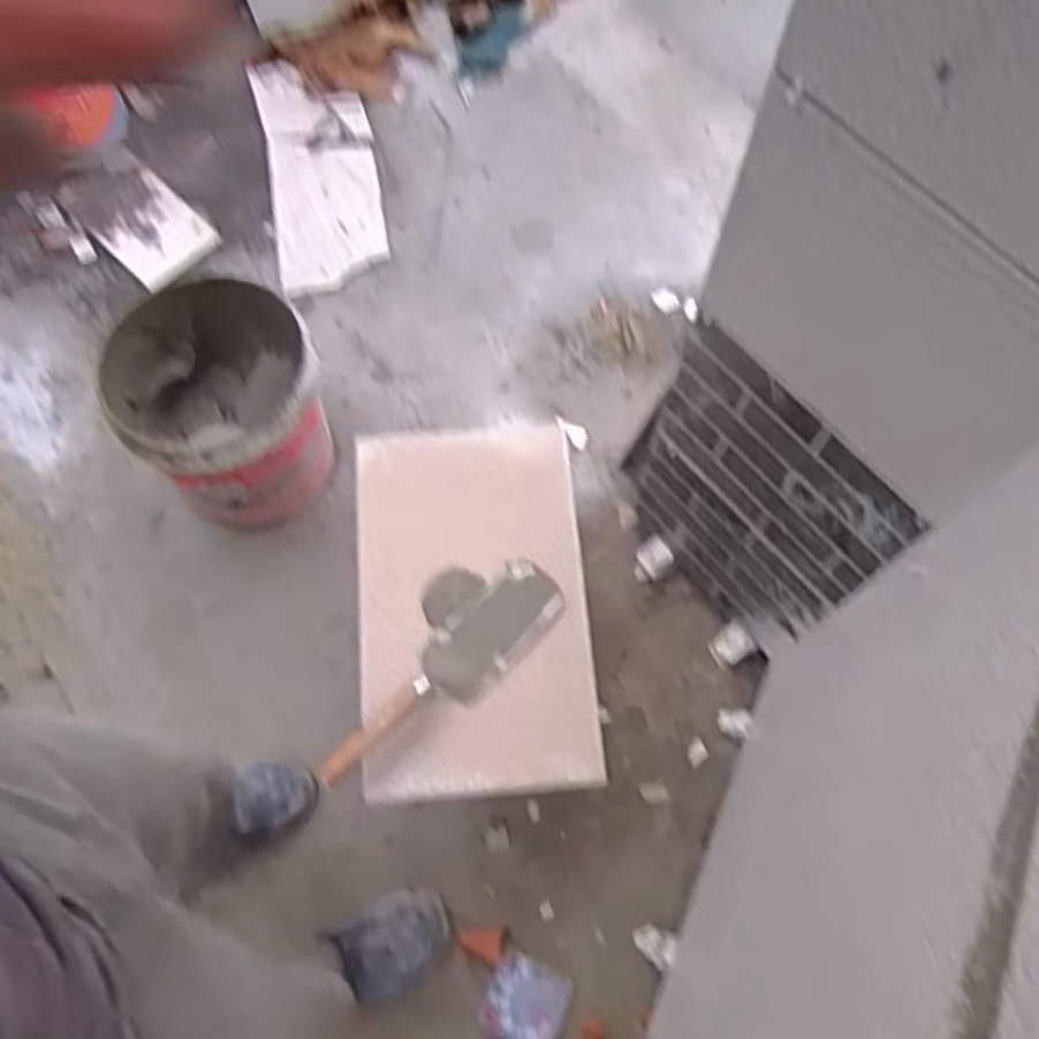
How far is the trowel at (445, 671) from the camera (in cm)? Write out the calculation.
Opposite edges: (318, 780), (535, 563)
Actual span ≈ 38.3 cm
Span in the image = sqrt((535 - 318)^2 + (780 - 563)^2) = 307 px
Focal length ≈ 890 px
Distance = focal length * actual span / span in the image = 890 * 38.3 / 307 = 111.0 cm
